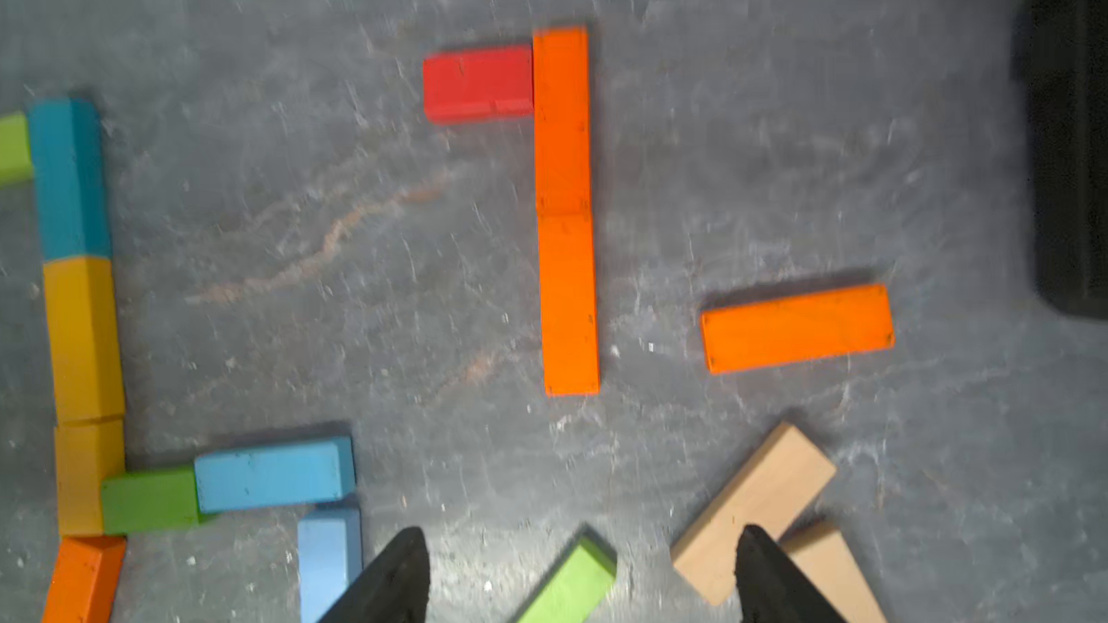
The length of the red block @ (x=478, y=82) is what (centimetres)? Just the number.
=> 6.0
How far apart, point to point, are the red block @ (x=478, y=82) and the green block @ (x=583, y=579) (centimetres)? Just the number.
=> 25.4
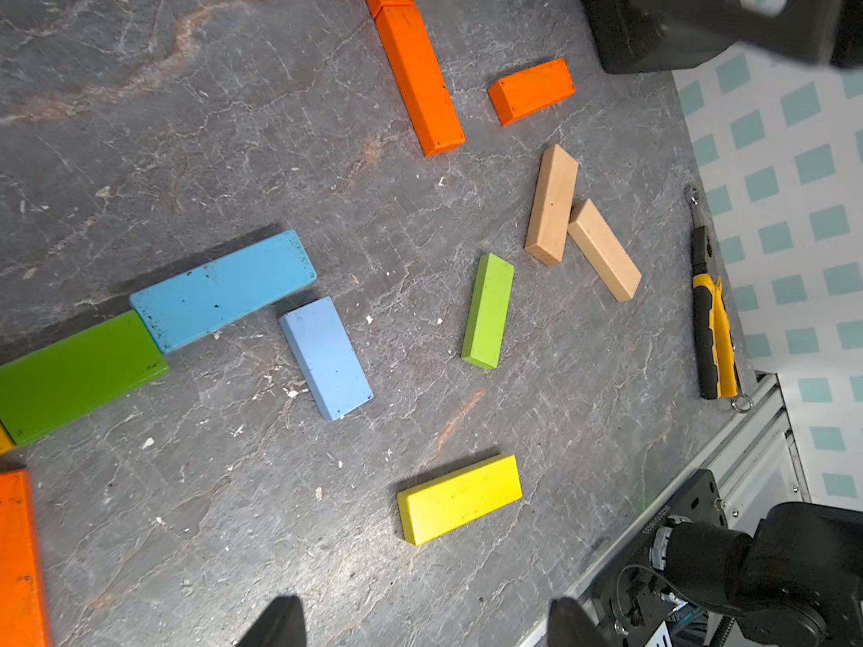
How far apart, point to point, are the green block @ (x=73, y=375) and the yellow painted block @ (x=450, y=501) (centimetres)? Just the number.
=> 20.2
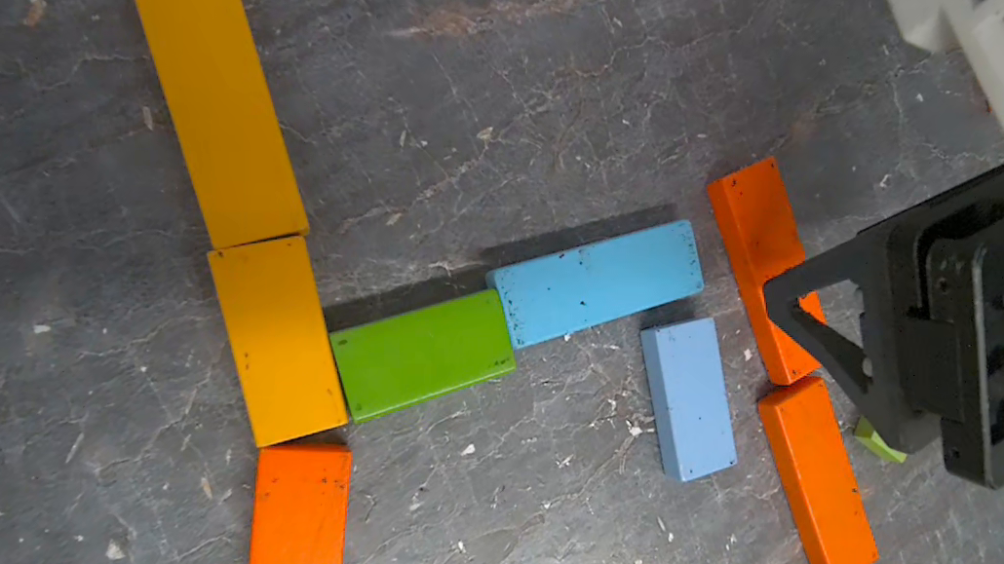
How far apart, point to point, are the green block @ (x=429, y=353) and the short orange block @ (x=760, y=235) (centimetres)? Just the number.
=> 14.9
